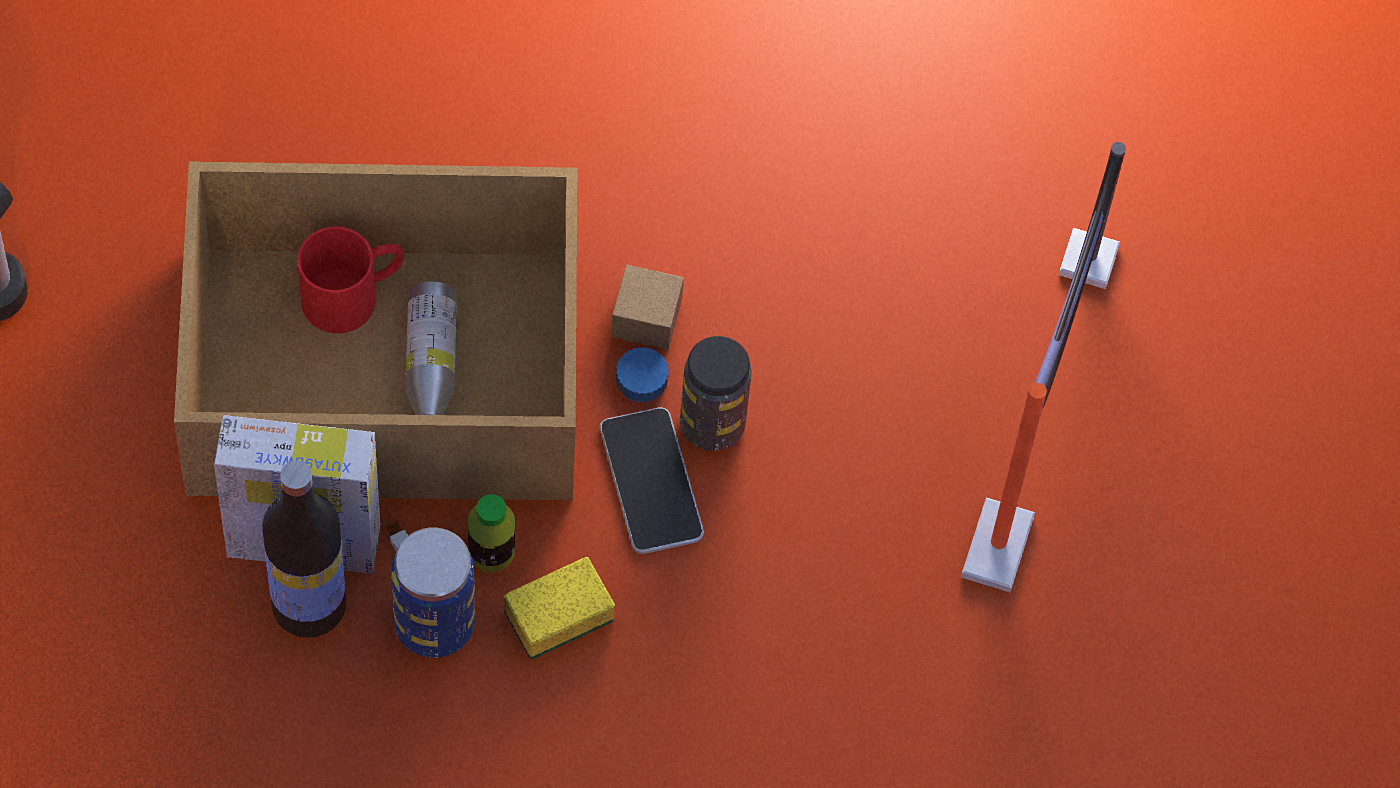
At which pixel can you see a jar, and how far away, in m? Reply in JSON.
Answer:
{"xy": [715, 393], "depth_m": 4.156}

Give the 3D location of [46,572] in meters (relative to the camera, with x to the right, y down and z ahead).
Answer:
(-0.668, 0.182, 4.177)

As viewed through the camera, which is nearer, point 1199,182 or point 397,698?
point 397,698

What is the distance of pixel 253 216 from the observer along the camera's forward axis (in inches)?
168.82

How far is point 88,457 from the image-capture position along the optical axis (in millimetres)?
4238

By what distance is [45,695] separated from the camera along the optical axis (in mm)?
4115

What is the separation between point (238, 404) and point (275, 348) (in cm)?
7.6

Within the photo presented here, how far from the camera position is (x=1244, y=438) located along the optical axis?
14.130 ft

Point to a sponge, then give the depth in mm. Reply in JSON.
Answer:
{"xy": [559, 608], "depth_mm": 4140}

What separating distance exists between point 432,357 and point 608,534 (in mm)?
260

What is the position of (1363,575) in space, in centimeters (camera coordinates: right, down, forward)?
(68.9, 18.8, 424.0)

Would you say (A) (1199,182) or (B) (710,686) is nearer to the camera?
(B) (710,686)

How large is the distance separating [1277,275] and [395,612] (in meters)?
1.032

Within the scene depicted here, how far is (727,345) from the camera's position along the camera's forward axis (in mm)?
4173

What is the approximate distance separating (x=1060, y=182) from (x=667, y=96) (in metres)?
0.439

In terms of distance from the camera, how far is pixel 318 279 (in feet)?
14.229

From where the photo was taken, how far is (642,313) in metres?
4.287

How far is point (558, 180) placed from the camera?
4.226 m
